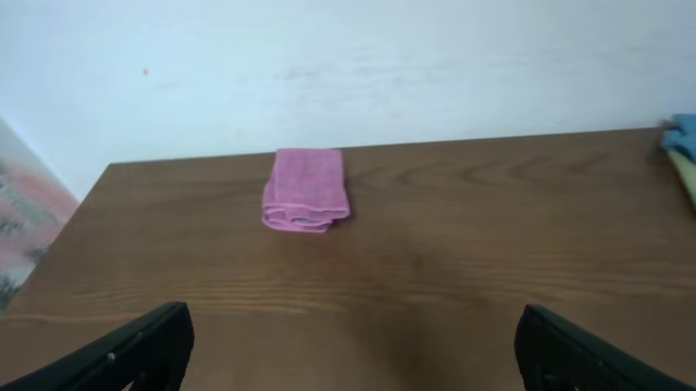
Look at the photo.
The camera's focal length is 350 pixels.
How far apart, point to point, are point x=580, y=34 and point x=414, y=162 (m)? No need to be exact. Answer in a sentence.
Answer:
In the real scene, point x=580, y=34 and point x=414, y=162 are separated by 0.34 m, point to point.
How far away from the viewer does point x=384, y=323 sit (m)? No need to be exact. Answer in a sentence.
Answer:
The distance between the lens and point x=384, y=323 is 0.46 m.
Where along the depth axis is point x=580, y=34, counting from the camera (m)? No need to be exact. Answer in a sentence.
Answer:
Point x=580, y=34 is at a depth of 0.58 m.
